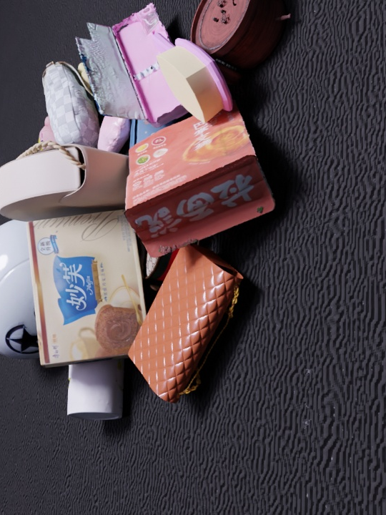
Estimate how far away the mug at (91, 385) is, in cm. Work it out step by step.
Edges: (97, 361), (97, 420)
Real size ~ 8.7 cm
Size in pixels = 420 - 361 = 59 px
Focal length ~ 660 px
Distance from the camera = focal length * real size / size in pixels = 660 * 8.7 / 59 = 97.3 cm
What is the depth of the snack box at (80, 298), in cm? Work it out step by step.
Edges: (78, 215), (96, 360)
Real size ~ 20.6 cm
Size in pixels = sqrt((96 - 78)**2 + (360 - 215)**2) = 146 px
Distance from the camera = focal length * real size / size in pixels = 660 * 20.6 / 146 = 93.1 cm
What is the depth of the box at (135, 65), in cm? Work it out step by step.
Edges: (127, 17), (160, 125)
Real size ~ 17.7 cm
Size in pixels = sqrt((160 - 127)**2 + (125 - 17)**2) = 113 px
Distance from the camera = focal length * real size / size in pixels = 660 * 17.7 / 113 = 103.4 cm
